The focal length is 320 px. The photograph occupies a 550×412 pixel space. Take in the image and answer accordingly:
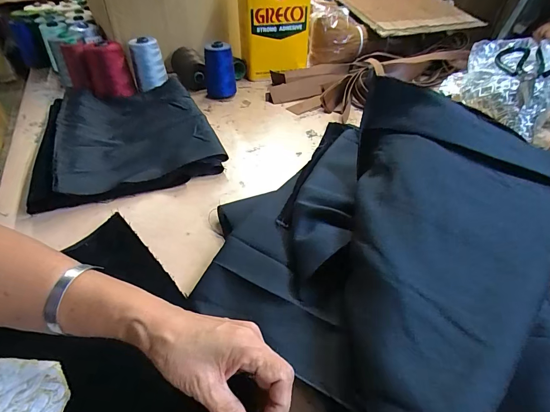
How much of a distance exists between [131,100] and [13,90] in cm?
217.3

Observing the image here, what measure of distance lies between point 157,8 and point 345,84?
44.1 cm

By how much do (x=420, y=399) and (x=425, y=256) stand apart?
106 mm

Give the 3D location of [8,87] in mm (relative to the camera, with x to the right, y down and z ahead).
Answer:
(-1785, -794, 2165)

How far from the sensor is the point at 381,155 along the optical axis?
365mm

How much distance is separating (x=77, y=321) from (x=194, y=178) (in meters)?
0.298

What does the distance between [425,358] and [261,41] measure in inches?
27.99

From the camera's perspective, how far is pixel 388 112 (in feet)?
1.278

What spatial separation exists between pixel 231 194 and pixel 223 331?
28.4cm

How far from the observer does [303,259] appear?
1.092ft

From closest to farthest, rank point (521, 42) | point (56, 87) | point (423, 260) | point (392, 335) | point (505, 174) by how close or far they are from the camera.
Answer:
point (392, 335) → point (423, 260) → point (505, 174) → point (521, 42) → point (56, 87)

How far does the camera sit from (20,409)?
25.5cm

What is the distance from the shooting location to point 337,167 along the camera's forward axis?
0.466 metres

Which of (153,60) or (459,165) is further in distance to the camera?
(153,60)

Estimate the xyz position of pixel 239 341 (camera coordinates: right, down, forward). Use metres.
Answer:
(-0.024, 0.091, 0.217)

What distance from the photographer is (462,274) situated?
0.253 metres

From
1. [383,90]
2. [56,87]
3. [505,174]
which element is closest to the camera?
[505,174]

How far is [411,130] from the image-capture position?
36.6 centimetres

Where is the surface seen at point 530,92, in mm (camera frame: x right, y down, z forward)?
(426, -189, 534)

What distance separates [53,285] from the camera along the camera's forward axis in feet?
0.804

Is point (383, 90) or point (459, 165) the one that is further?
point (383, 90)

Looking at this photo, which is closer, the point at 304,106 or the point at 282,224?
the point at 282,224

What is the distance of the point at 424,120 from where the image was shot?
1.182 feet
